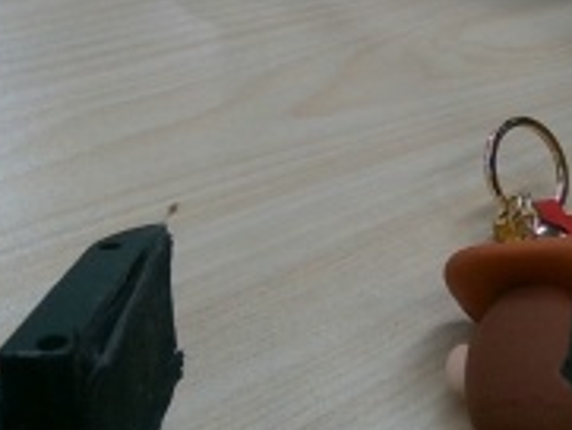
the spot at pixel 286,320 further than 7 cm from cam yes
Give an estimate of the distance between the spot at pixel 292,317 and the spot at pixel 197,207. 4.3 cm
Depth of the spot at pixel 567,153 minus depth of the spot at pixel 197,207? 3.4 cm
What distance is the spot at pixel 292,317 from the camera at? 15.7 cm
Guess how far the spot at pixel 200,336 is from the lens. 15.1 cm
